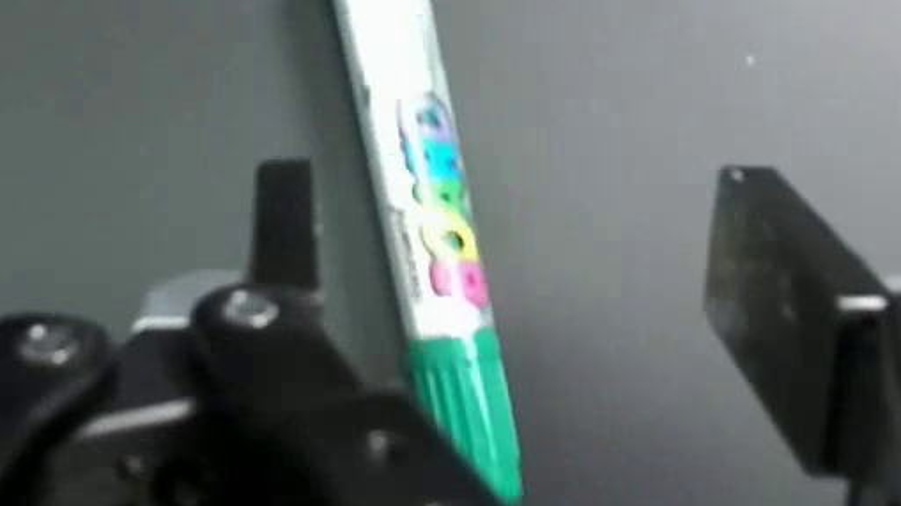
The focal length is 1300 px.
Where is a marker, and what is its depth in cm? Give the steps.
Pixel: (425, 202)
Edges: (378, 219), (470, 200)
Apparent span = √((470 − 378)² + (219 − 200)²) = 94 px
Actual span ≈ 1.8 cm
Distance = focal length × actual span ÷ apparent span = 1300 × 1.8 ÷ 94 = 24.9 cm
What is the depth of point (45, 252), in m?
0.272
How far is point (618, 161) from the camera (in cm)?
26.2
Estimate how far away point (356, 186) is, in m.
0.267
